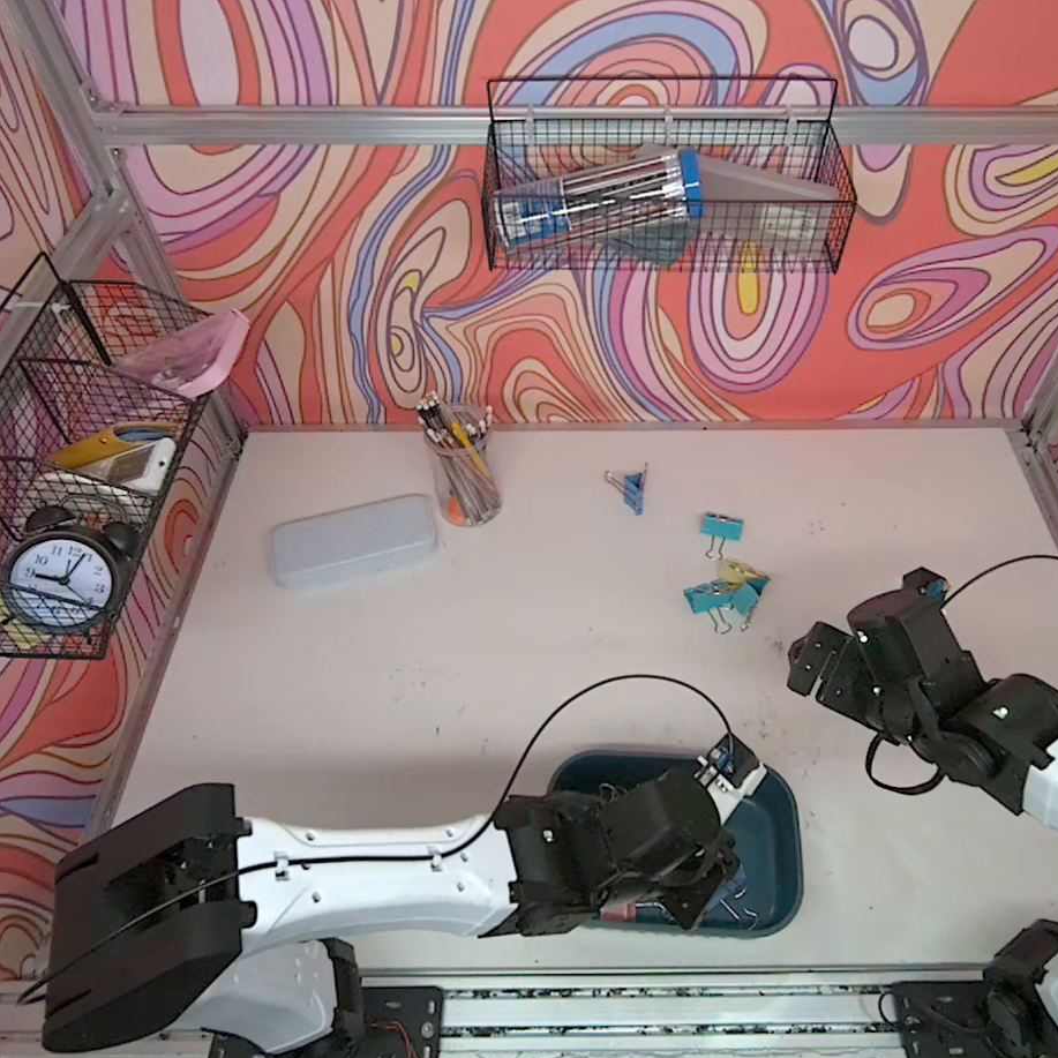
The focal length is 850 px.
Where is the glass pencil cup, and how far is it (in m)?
(467, 472), 1.054 m
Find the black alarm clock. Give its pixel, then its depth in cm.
(64, 578), 69.0 cm
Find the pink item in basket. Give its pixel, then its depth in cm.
(192, 360), 78.5 cm
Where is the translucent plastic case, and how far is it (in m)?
(354, 541), 1.086 m
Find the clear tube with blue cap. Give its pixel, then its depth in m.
(661, 189), 0.794 m
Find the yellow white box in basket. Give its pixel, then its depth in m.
(137, 455), 0.759 m
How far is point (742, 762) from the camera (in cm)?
67.8
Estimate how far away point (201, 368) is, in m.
0.78
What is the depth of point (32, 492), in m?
0.71
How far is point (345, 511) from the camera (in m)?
1.12
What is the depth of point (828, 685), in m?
0.73
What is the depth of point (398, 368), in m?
1.19
